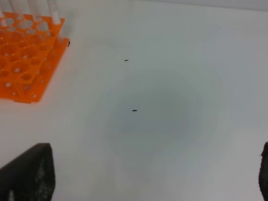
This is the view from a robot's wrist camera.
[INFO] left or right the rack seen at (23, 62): left
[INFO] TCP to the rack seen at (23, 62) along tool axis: 0.33 m
